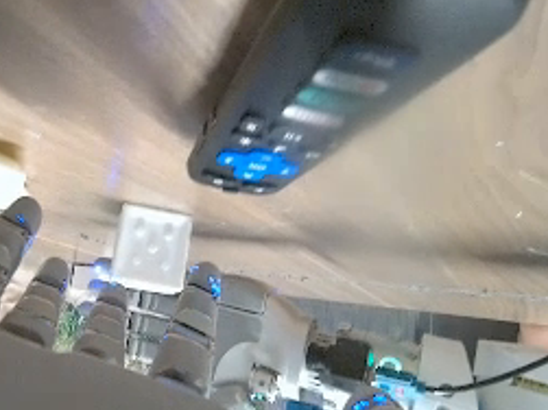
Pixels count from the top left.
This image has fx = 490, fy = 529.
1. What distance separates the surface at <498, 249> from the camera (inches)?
Around 14.3 inches.
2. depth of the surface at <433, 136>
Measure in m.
About 0.203 metres from the camera.
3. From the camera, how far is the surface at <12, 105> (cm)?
It's 19.9 centimetres away.
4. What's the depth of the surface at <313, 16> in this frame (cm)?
Estimated at 10.5 centimetres.
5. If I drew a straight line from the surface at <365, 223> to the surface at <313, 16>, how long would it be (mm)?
Somewhere around 237 millimetres.
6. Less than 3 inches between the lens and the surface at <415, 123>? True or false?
False
